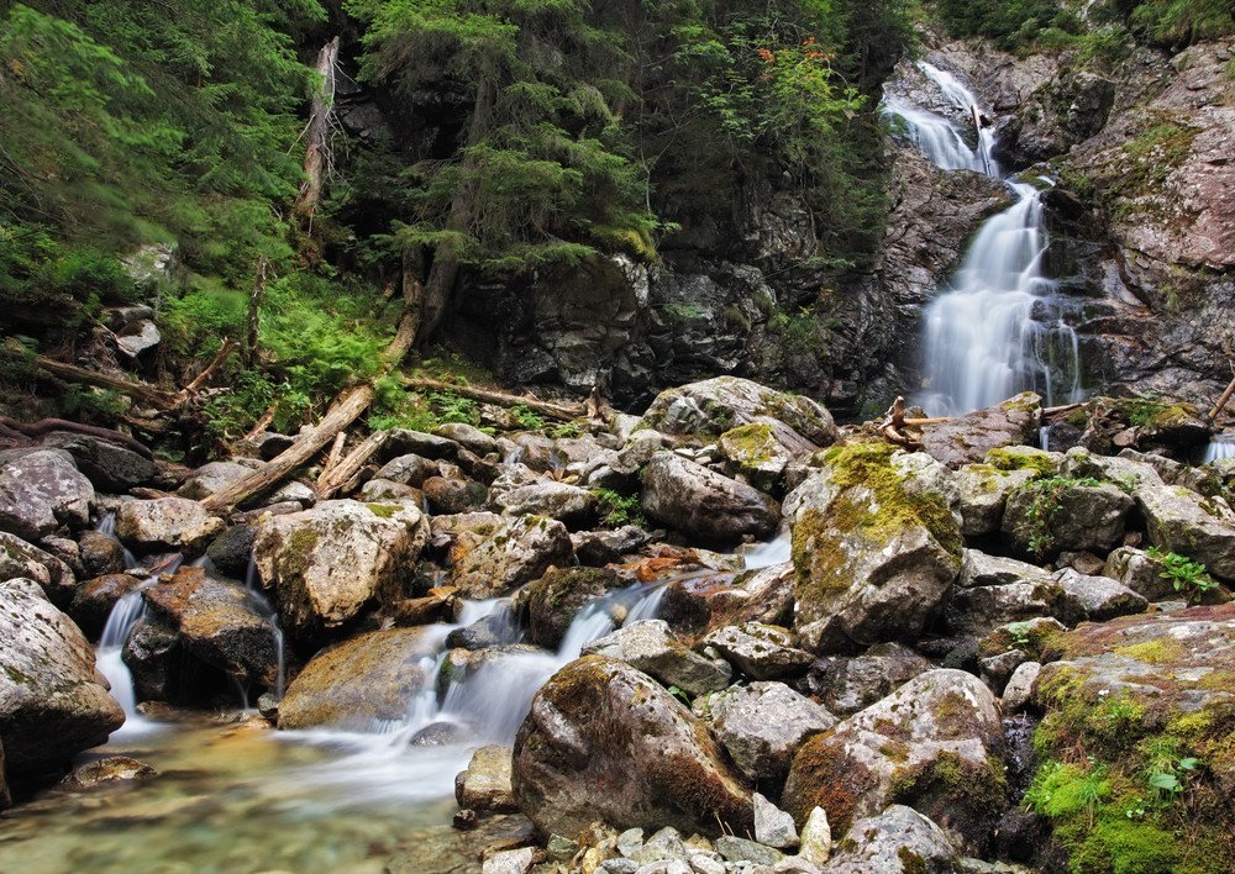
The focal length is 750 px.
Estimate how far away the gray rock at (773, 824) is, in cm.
337.9
